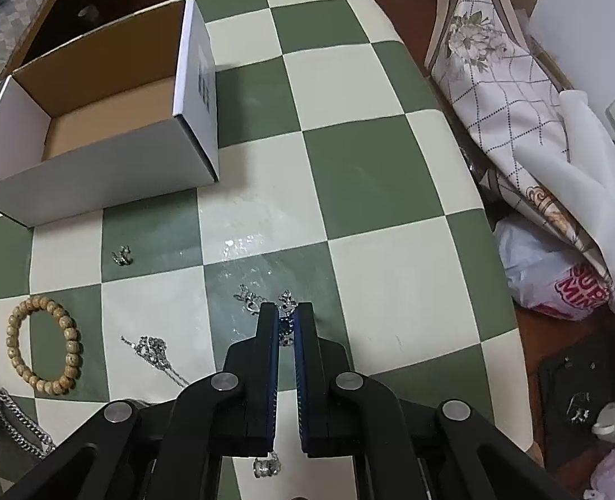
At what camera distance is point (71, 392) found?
18.1 cm

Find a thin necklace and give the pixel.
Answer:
(154, 351)

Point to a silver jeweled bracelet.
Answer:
(285, 305)

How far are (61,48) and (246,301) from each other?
246 millimetres

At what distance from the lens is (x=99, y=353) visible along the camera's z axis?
7.44 inches

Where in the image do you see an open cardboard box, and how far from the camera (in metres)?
(103, 163), 0.171 metres

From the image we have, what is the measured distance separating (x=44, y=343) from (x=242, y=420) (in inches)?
8.50

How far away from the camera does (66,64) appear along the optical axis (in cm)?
20.3

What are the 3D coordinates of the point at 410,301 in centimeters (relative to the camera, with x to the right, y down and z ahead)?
(5.9, 3.0, 19.1)

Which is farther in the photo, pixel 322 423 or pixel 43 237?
pixel 43 237

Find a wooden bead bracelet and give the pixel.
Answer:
(46, 344)

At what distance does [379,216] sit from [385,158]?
0.042 meters

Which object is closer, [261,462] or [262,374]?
[262,374]

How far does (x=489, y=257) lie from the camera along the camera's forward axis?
0.195 metres

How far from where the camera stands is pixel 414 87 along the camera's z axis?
0.236 metres

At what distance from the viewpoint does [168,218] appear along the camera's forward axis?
0.701 ft

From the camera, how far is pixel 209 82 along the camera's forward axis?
212 millimetres

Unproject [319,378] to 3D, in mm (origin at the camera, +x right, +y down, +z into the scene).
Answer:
(3, 31, 79)

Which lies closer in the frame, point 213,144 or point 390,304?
point 390,304

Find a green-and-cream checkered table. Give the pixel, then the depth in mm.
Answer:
[389,191], 211 mm

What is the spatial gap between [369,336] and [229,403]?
0.416ft

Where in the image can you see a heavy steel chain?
[19, 421]

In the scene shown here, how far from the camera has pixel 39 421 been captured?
0.173 m
